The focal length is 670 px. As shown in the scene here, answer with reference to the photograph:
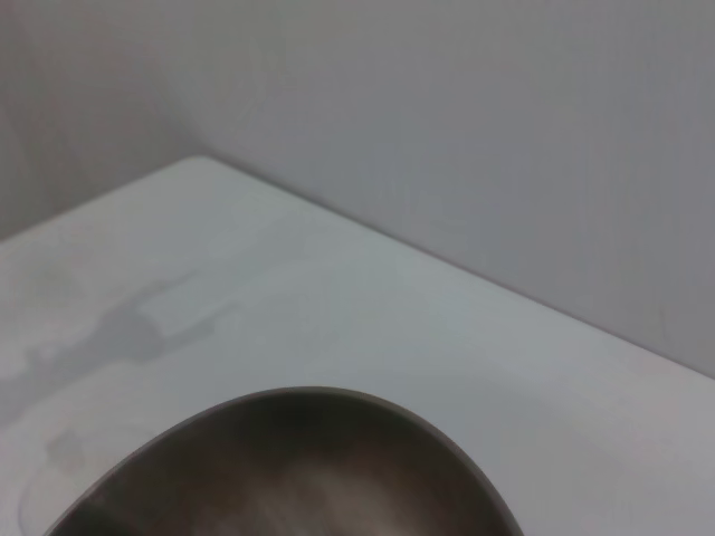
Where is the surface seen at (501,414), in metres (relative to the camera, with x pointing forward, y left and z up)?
(0.413, -0.083, -0.088)

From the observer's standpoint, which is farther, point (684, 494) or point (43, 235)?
point (43, 235)

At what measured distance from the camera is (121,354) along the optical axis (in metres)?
0.530

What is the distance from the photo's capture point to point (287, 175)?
665 millimetres

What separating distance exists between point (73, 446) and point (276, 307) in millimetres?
176

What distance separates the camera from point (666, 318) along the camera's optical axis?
415 millimetres

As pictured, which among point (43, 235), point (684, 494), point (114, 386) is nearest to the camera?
point (684, 494)

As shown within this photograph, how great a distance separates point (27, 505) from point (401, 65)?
37.0 cm

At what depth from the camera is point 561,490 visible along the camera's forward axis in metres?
0.362

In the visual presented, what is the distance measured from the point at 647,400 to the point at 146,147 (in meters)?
0.685

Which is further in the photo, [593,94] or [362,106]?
[362,106]

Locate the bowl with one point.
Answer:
(303,470)

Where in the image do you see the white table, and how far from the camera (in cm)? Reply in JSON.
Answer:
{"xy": [225, 269], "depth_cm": 60.8}

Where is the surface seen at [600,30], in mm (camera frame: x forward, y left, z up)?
(352, -121, 123)

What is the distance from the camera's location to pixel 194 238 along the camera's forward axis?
66.7 cm

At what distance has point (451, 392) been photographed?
0.435 m

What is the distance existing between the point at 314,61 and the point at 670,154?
0.924ft

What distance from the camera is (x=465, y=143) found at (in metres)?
0.461

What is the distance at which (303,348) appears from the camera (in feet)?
1.634
